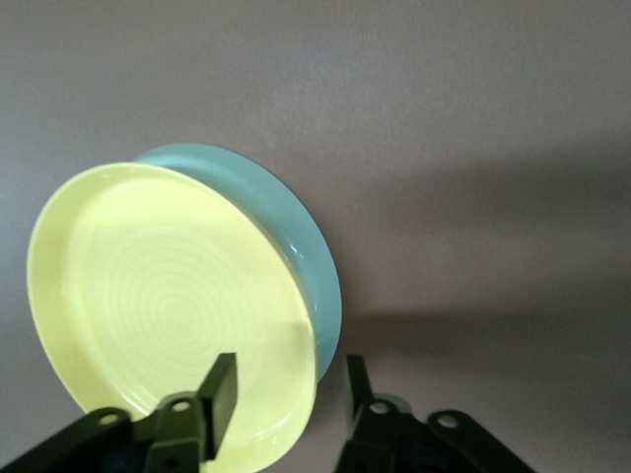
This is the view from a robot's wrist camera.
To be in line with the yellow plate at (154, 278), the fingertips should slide 8.9 cm left.
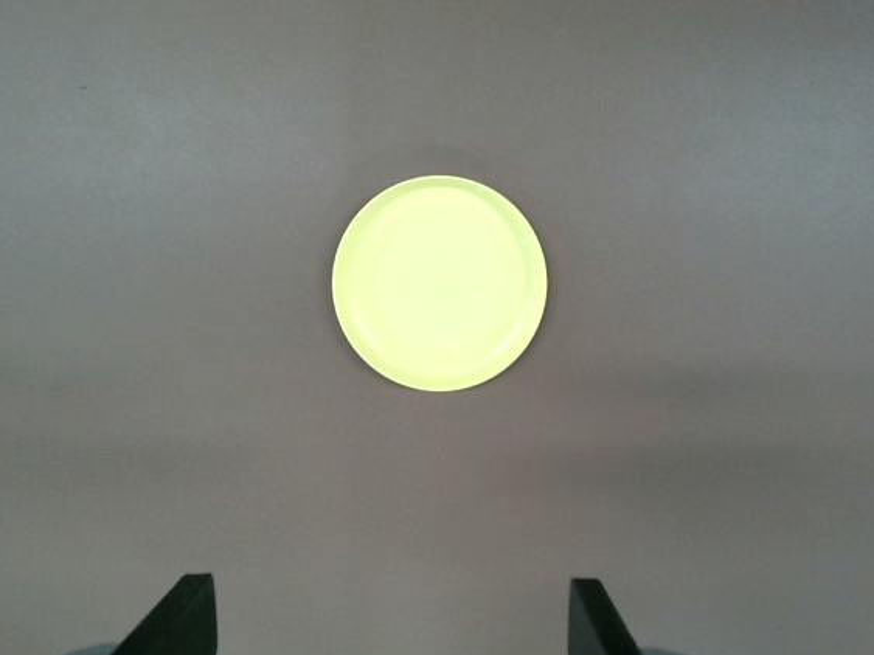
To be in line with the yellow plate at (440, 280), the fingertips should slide 1.6 cm right.
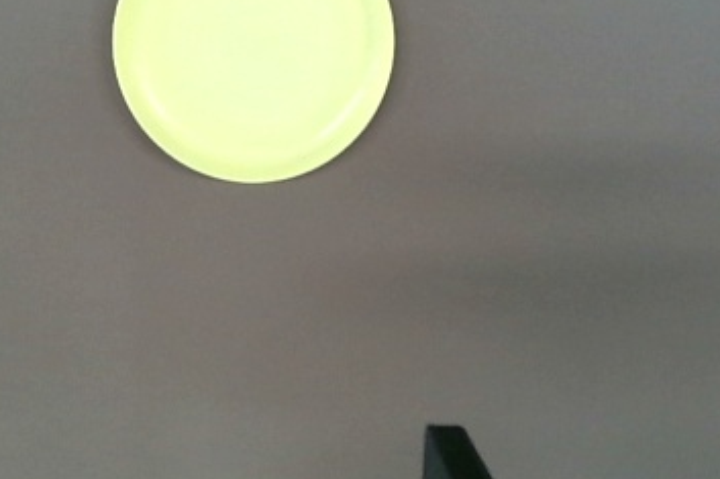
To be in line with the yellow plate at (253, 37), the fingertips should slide 1.6 cm right.
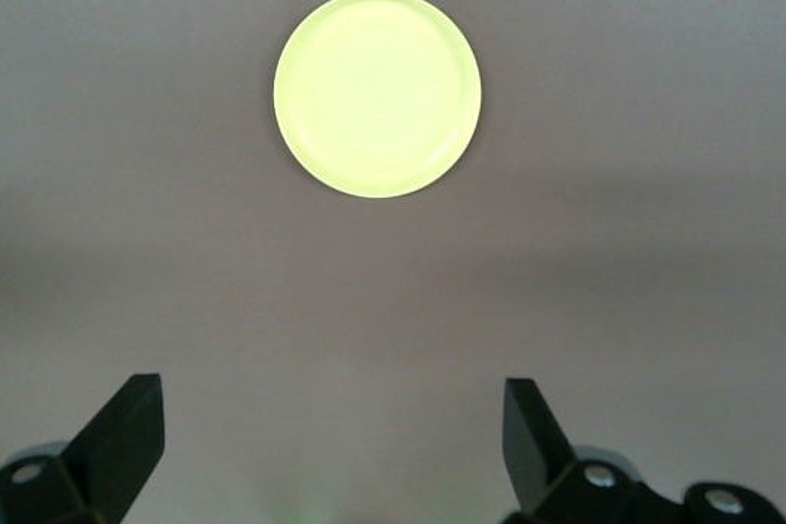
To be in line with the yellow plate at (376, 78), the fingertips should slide 1.3 cm right.
